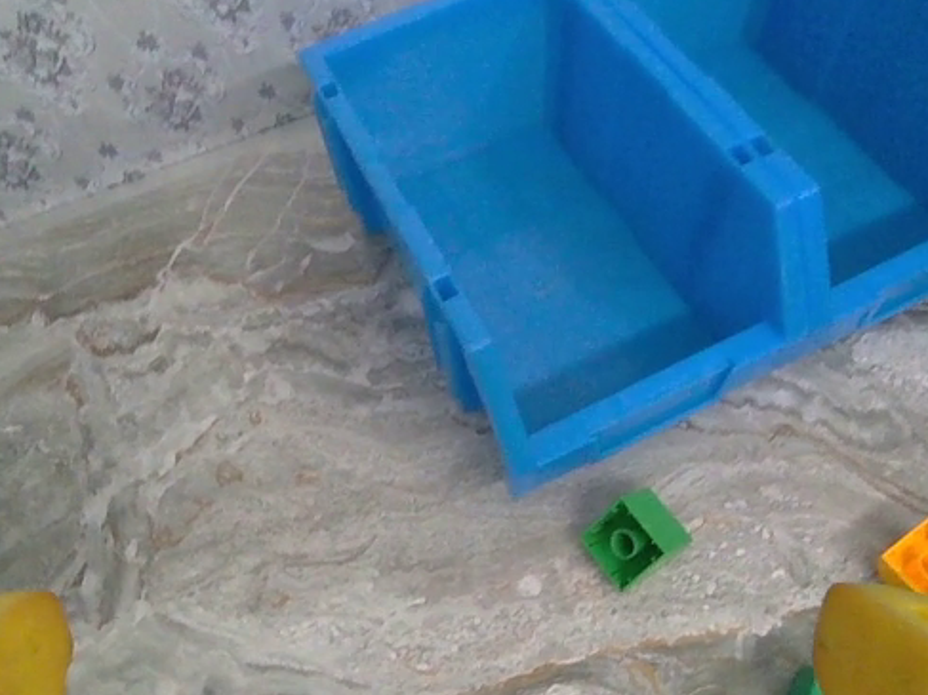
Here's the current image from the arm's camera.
Input: Suppose the picture were reflected as in a mirror. Where would the gripper sit relative to the green lego at column 639, row 534, left or right?
Output: right
Input: Would rotating the camera to the right push the blue bin at column 665, row 157 further from the centre of view?
Output: no
